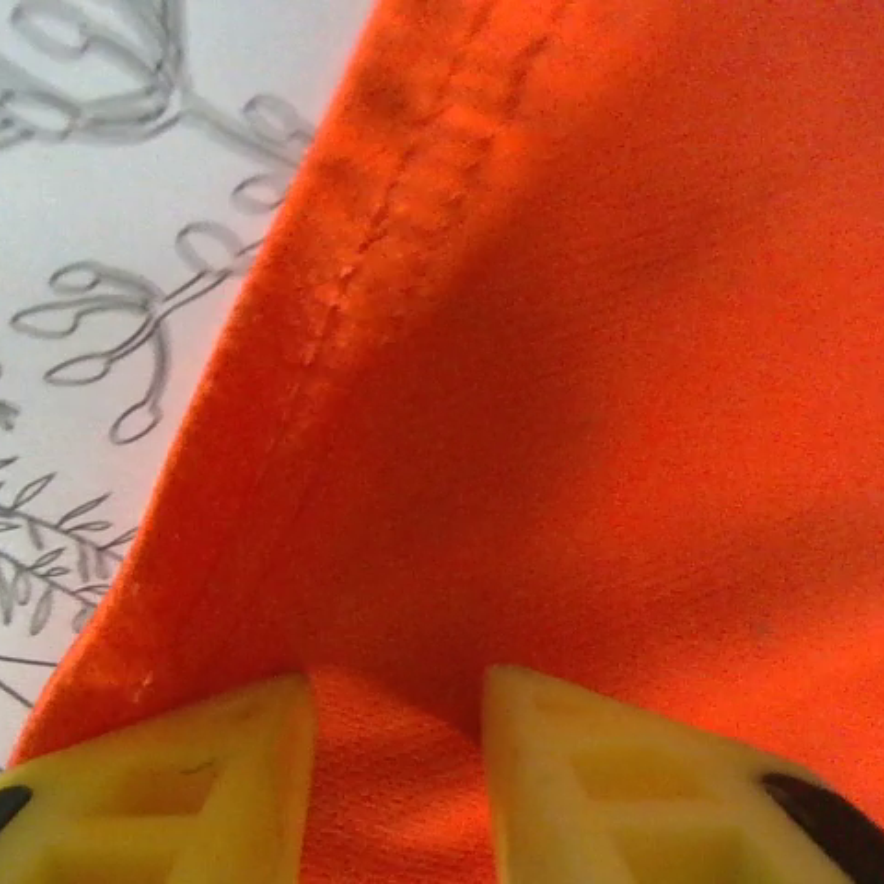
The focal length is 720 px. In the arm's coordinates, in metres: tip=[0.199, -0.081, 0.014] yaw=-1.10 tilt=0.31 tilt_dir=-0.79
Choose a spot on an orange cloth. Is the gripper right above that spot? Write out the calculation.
Orange cloth: pixel (581, 395)
Spot straight below the gripper: (393, 703)
Offset right in the image: about 0.024 m
Offset up in the image: about 0.040 m
Image right, in the arm's axes = (cos(yaw), sin(yaw)) = (cos(-1.10), sin(-1.10)) = (0.454, -0.891)
Image up, in the arm's axes = (-sin(yaw), cos(yaw)) = (0.891, 0.454)
Move = offset right * image right + offset up * image up = 0.024 * (0.454, -0.891) + 0.040 * (0.891, 0.454) = (0.047, -0.003) m
Target = tip + move = (0.199, -0.081) + (0.047, -0.003) = (0.246, -0.084) m
Distance to move = sqrt(0.047^2 + (-0.003)^2) = 0.047 m
Lined up (within 0.02 m)? 0.047 >= 0.02, so no
